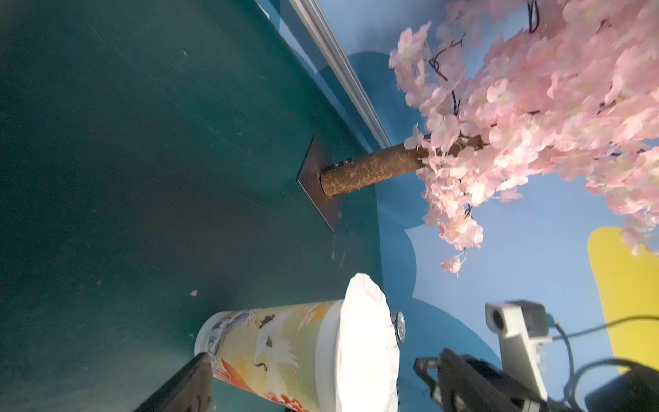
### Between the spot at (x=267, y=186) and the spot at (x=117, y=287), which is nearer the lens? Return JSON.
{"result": "spot at (x=117, y=287)"}

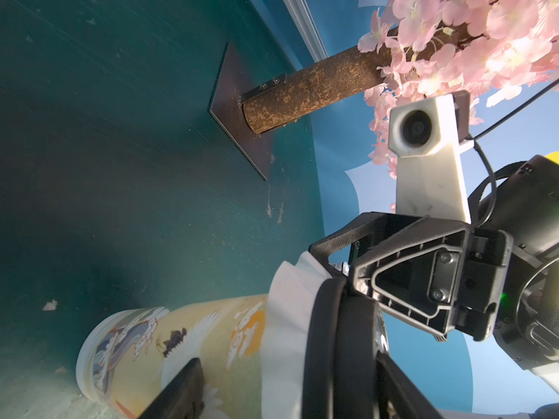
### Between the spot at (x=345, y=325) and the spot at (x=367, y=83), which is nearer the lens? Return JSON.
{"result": "spot at (x=345, y=325)"}

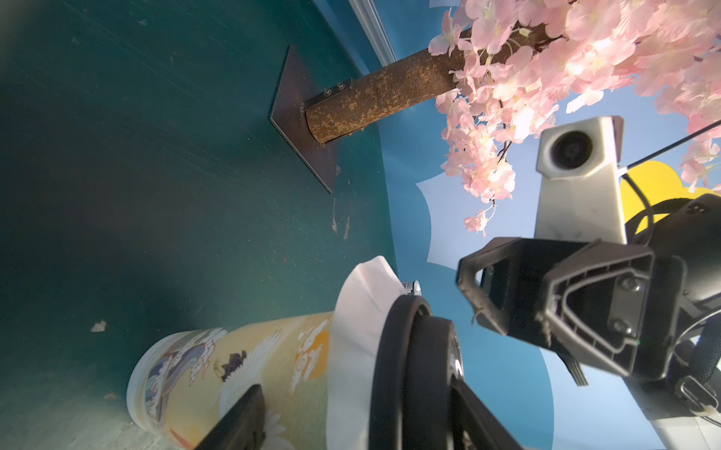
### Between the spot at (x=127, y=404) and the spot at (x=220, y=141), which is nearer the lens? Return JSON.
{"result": "spot at (x=127, y=404)"}

